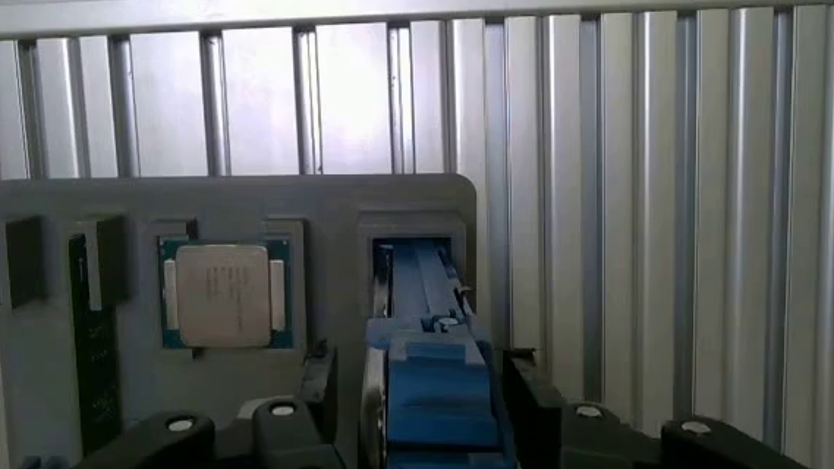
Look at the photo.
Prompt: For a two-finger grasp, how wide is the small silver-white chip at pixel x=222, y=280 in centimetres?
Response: 3.6 centimetres

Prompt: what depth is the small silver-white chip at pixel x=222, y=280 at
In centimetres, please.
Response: 22.9 centimetres

